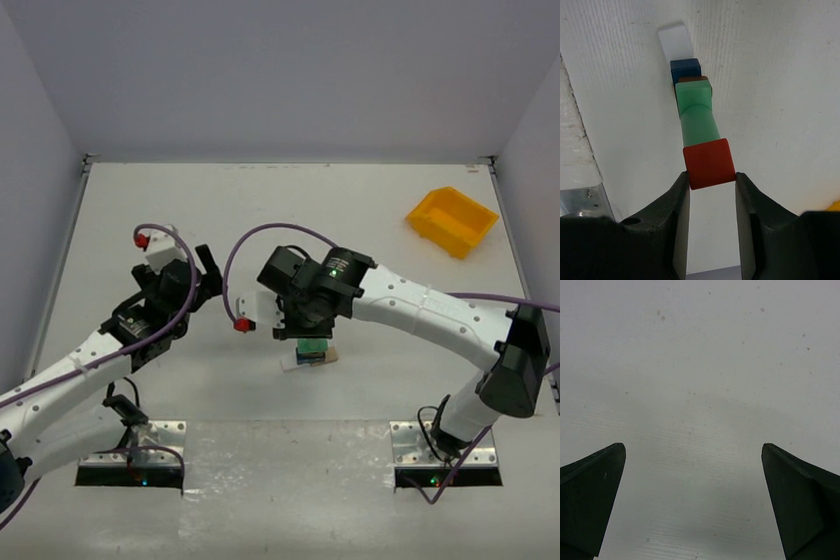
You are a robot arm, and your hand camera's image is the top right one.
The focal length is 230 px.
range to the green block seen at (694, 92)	7.6in
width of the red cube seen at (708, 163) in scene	1.1in
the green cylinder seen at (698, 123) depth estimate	7.0in
